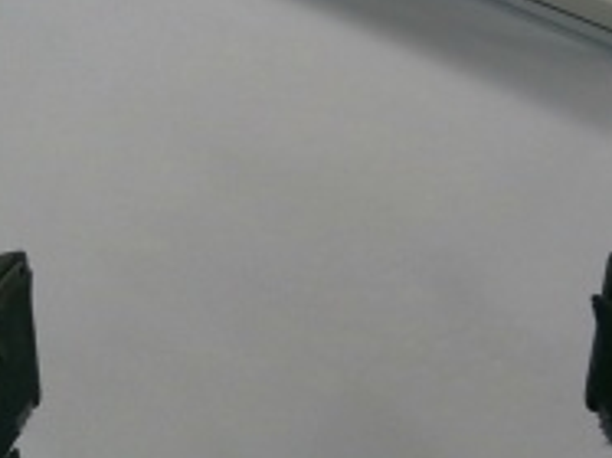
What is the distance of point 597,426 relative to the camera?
180 mm

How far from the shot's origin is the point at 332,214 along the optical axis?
0.700ft

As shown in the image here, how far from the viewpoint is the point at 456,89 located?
0.246 meters

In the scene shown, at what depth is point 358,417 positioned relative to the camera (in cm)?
17.7

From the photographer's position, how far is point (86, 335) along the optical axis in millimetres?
186

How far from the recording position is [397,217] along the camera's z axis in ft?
0.702

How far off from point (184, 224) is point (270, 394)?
0.059 m

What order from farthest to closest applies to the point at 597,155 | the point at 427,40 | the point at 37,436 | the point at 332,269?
the point at 427,40
the point at 597,155
the point at 332,269
the point at 37,436

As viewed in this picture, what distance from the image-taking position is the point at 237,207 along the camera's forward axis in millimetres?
213

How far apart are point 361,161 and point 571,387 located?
89 millimetres

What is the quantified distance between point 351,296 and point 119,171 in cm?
8.2

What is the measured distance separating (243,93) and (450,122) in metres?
0.069

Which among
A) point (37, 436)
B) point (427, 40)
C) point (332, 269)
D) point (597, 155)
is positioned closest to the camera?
point (37, 436)

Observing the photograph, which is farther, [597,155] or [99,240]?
[597,155]

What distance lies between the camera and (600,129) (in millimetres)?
239

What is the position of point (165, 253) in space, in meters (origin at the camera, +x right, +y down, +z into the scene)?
(-0.041, 0.007, 0.202)

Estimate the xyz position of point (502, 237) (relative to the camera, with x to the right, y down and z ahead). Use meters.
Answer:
(0.056, 0.003, 0.212)

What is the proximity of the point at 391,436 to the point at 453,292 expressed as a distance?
0.046 metres

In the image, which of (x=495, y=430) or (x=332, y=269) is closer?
(x=495, y=430)

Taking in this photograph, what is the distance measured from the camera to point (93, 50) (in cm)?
25.1

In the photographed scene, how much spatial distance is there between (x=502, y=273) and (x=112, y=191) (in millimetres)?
117

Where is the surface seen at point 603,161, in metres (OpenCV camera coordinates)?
(0.092, -0.021, 0.230)

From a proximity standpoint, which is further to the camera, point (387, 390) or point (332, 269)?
point (332, 269)
